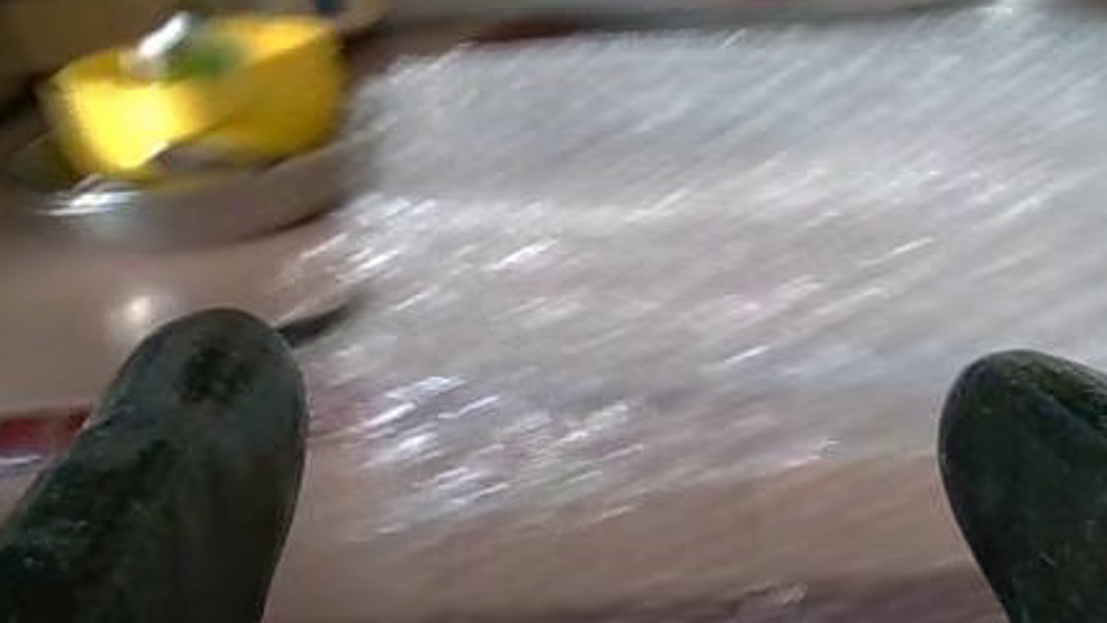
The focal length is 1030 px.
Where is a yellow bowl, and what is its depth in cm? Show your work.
Position in the image: (262, 111)
Opposite edges: (52, 120), (341, 74)
Size in the image = sqrt((341 - 52)**2 + (120 - 74)**2) = 293 px
Real size ~ 12.0 cm
Depth = focal length * real size / size in the image = 1030 * 12.0 / 293 = 42.2 cm
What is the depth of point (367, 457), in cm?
27.2
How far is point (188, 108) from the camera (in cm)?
38.3
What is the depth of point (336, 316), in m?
0.30
